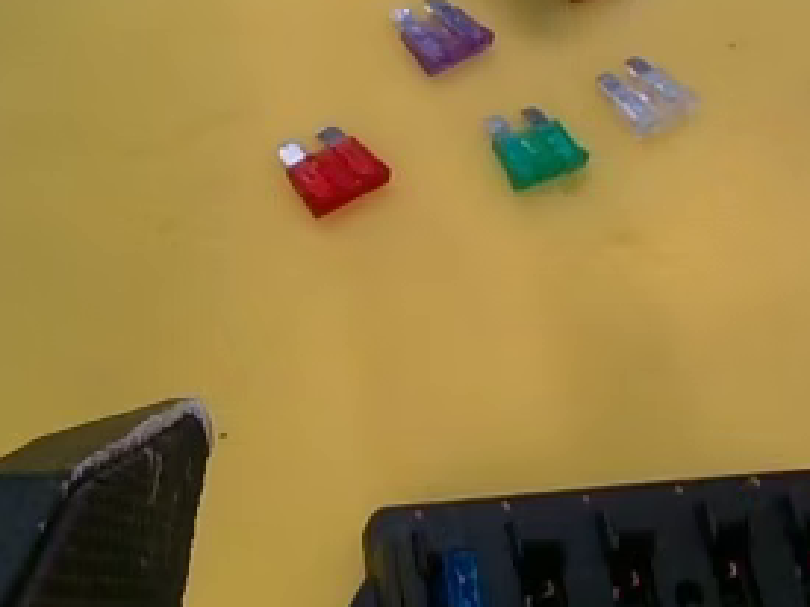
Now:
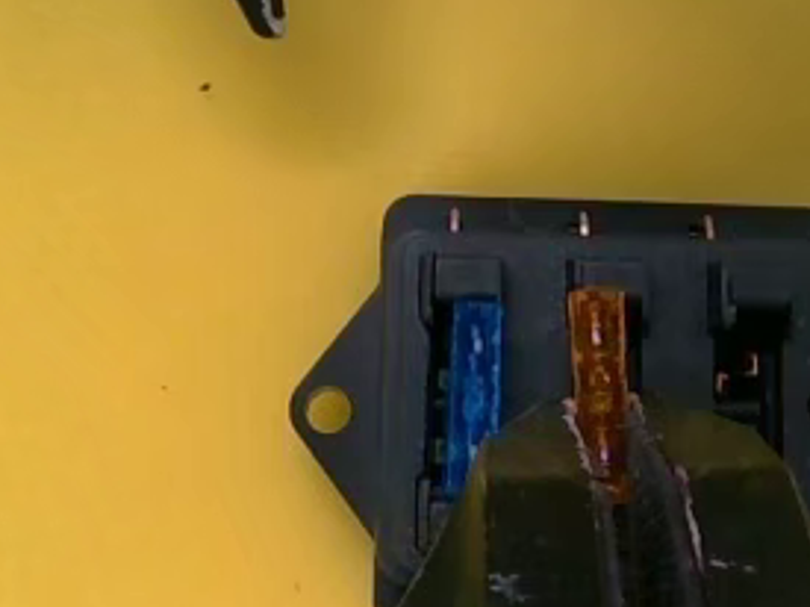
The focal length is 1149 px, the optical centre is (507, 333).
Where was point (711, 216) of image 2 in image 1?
[586, 494]
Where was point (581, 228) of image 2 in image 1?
[505, 507]
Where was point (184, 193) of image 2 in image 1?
[219, 512]
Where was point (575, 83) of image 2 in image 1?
[481, 418]
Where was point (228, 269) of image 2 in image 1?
[255, 563]
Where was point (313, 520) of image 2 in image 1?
out of view
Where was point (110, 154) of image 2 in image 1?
hidden
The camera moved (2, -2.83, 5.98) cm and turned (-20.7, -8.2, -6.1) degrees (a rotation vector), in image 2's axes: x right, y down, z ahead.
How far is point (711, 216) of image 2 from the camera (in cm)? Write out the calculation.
Same point in image 1: (586, 494)
Lens distortion: small
Without the rotation = (586, 494) rotated by (20.7, 8.2, 6.1) degrees = (762, 90)
Shift in y = 90 - 216 = -126 px
Pixels from centre = 90 - 333 = -243 px
Depth = (focal length * move down - pixels from centre * move ahead) / shift = (1149 * (-2.83) - (-243) * 5.98) / (-126) = (-3251.67 - (-1453.14)) / (-126) = -1798.53 / (-126) = 14.3 cm
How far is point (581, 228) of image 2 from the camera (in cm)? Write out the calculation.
Same point in image 1: (505, 507)
Lens distortion: small
Without the rotation = (505, 507) rotated by (20.7, 8.2, 6.1) degrees = (677, 94)
Shift in y = 94 - 228 = -134 px
Pixels from centre = 94 - 333 = -239 px
Depth = (focal length * move down - pixels from centre * move ahead) / shift = (1149 * (-2.83) - (-239) * 5.98) / (-134) = (-3251.67 - (-1429.22)) / (-134) = -1822.45 / (-134) = 13.6 cm
